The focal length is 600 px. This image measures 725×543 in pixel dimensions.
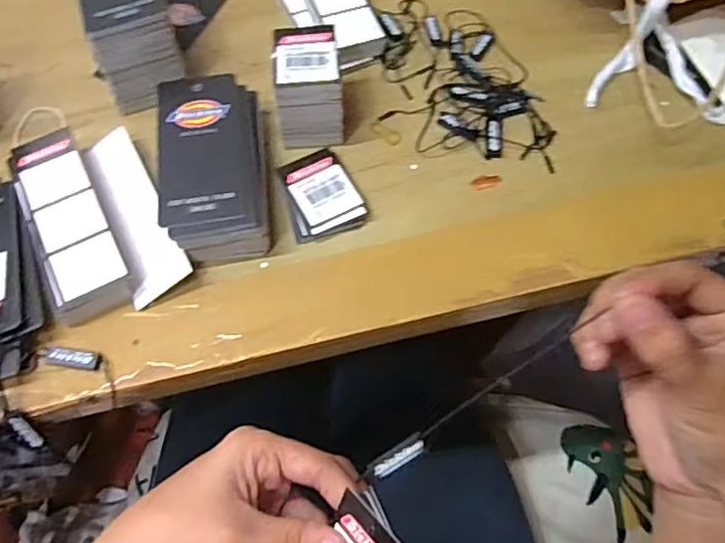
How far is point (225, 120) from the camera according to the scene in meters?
0.36

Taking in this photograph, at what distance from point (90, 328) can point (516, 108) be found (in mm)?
292

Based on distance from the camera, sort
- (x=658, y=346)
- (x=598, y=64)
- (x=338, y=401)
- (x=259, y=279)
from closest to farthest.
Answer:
(x=658, y=346) < (x=259, y=279) < (x=598, y=64) < (x=338, y=401)

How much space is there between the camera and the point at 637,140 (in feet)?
1.27

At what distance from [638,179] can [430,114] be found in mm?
135

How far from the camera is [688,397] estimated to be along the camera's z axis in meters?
0.23

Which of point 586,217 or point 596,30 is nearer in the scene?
point 586,217

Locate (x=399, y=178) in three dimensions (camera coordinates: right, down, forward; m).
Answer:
(0.023, -0.058, 0.374)

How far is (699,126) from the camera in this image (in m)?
0.39

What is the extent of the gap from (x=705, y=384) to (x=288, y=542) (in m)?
0.17

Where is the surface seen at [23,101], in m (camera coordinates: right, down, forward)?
(-0.236, -0.119, 0.410)

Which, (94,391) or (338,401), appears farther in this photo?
(338,401)

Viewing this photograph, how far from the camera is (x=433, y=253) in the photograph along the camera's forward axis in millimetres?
352

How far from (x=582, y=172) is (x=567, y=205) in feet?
0.09

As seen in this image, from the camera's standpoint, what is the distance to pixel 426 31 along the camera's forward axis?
16.91 inches

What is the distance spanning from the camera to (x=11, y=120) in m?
0.40

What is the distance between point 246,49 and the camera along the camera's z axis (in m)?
0.43

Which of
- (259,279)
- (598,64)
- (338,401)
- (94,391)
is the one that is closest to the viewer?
(94,391)

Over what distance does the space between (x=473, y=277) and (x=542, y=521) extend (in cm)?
30.7

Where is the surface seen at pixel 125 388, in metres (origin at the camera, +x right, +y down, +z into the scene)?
(-0.124, 0.061, 0.312)

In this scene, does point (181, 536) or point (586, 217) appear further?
point (586, 217)

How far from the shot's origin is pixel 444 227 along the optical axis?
36.0 cm

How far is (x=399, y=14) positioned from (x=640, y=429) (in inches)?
12.74
